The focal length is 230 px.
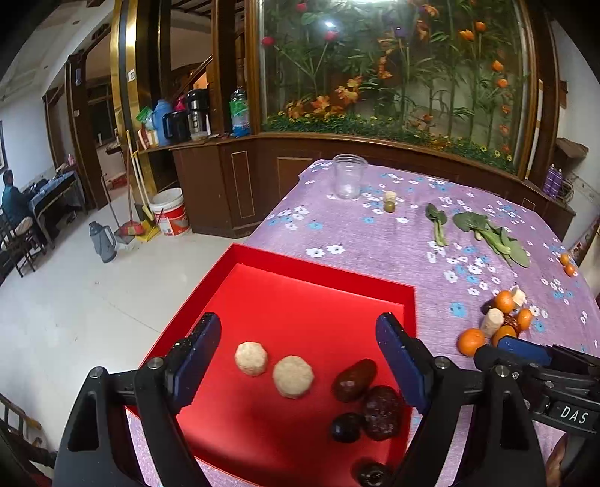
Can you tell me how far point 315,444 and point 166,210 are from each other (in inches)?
71.93

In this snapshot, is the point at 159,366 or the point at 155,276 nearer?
the point at 159,366

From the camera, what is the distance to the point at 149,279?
4.393ft

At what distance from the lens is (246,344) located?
0.20 meters

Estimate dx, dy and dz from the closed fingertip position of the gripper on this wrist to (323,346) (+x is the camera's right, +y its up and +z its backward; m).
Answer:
(0.025, -0.062, -0.091)

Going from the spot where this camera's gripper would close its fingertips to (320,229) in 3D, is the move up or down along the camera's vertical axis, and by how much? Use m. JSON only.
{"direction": "up", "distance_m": 0.075}

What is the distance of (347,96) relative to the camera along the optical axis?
1.06 metres

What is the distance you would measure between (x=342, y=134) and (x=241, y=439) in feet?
4.59

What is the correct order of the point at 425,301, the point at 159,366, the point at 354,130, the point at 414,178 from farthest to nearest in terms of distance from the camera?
the point at 354,130, the point at 414,178, the point at 425,301, the point at 159,366

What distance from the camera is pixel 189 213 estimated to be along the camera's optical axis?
5.389 feet

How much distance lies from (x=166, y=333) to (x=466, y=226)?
1.815 ft

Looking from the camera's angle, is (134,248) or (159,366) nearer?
(159,366)

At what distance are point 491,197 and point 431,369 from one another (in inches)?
31.21

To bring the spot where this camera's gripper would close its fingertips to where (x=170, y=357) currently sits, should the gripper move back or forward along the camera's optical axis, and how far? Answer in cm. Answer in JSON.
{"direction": "back", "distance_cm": 5.9}

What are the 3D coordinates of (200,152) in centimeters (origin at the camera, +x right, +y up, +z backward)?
(-63.4, 64.1, -128.7)

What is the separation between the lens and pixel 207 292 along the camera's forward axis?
0.25 metres

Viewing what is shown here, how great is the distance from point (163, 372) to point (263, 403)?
0.466ft

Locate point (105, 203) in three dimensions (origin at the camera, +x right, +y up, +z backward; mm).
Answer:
(-2817, 703, -2411)

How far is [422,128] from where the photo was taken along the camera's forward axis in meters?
1.08

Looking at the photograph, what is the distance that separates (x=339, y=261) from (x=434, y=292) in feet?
0.48

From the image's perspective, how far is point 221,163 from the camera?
1.32 meters

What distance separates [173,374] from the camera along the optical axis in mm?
63

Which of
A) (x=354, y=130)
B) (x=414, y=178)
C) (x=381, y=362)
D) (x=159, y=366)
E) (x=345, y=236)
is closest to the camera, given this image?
(x=159, y=366)

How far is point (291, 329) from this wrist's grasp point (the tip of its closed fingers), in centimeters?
11.6

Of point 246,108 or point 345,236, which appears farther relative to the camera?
point 246,108

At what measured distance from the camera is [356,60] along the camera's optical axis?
930mm

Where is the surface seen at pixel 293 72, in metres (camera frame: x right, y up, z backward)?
(-0.036, 1.087, -1.078)
